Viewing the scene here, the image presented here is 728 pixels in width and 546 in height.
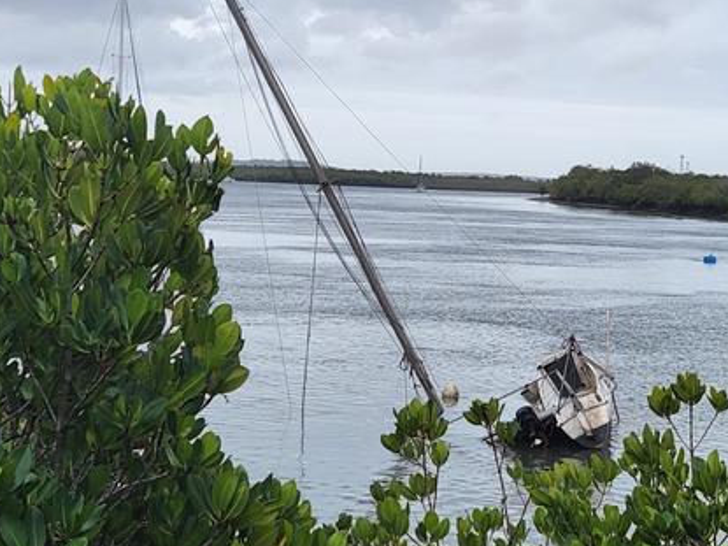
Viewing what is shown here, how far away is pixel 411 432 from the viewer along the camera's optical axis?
6.01 meters

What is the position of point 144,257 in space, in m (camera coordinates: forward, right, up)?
(3.98, -0.68, 0.05)

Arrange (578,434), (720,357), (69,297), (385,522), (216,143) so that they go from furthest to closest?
1. (720,357)
2. (578,434)
3. (385,522)
4. (216,143)
5. (69,297)

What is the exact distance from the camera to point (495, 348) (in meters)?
47.5

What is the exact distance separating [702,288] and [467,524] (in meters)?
72.3

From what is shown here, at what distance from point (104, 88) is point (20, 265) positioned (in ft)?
4.07

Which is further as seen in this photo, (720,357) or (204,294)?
(720,357)

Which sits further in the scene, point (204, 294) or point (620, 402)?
point (620, 402)

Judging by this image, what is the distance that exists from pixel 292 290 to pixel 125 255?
201 feet

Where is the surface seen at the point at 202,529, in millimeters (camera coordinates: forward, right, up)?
(3843, -485, -772)

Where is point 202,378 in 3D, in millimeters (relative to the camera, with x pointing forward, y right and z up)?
(3832, -484, -316)

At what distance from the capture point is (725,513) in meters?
4.99

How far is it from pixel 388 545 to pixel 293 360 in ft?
124

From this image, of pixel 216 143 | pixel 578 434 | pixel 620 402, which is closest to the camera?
pixel 216 143

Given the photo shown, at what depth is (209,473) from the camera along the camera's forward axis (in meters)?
3.91

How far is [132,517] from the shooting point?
4.05m

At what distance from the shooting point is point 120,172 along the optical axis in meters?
4.12

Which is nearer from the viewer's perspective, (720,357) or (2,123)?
(2,123)

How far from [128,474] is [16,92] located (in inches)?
65.3

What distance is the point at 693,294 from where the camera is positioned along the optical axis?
236 feet

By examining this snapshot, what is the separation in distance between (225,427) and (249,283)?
3450 centimetres

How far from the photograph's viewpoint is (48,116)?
4.37 m

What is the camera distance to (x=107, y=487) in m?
3.94
